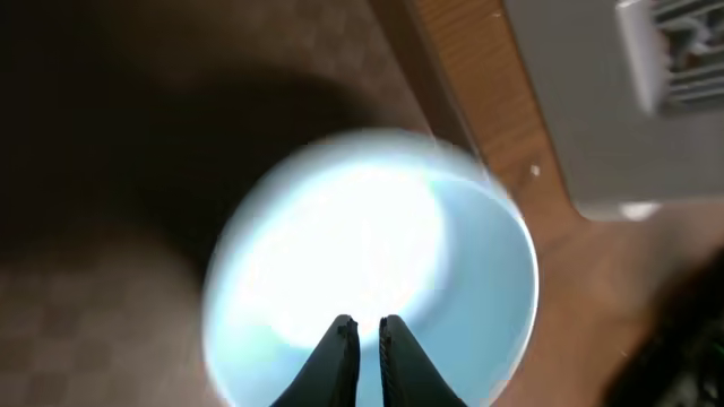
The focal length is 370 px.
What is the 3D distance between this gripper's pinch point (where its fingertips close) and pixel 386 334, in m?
0.015

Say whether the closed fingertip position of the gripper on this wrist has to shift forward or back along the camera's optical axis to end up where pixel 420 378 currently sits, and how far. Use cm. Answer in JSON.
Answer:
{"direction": "back", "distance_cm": 3.4}

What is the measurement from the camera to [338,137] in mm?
176

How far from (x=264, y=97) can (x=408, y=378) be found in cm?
13.5

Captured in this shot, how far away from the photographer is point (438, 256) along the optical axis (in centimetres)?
16.3

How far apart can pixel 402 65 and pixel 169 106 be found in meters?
0.111

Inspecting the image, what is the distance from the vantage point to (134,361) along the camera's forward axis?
14.6cm

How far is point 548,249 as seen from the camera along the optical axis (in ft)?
0.799

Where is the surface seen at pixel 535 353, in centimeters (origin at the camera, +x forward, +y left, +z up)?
(24.4, -11.5, -10.0)

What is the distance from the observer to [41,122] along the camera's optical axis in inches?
5.09

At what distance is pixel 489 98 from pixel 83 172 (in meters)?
0.201

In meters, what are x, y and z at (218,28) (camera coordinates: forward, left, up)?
(0.152, 0.061, 0.073)

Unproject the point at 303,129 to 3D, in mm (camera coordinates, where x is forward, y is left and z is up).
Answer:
(169, 28, 34)

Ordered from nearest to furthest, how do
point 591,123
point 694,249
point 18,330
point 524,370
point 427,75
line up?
point 18,330
point 427,75
point 591,123
point 524,370
point 694,249

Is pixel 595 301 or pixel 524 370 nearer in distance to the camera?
pixel 524 370

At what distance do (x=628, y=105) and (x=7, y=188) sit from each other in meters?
0.274

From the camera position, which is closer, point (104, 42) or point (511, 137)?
point (104, 42)

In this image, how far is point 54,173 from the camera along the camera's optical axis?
0.132 metres

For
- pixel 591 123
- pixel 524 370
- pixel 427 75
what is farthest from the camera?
pixel 524 370

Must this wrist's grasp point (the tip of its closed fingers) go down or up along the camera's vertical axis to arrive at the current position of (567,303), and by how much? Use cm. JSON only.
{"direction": "down", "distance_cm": 3.5}

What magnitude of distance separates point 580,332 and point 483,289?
0.529 ft

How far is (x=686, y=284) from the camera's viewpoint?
0.319 metres

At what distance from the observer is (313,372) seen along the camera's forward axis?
64 millimetres

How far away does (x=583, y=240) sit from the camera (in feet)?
0.847

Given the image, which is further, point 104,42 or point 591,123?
point 591,123

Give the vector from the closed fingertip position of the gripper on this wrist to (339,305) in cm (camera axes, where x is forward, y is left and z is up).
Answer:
(6.6, 1.0, -1.1)
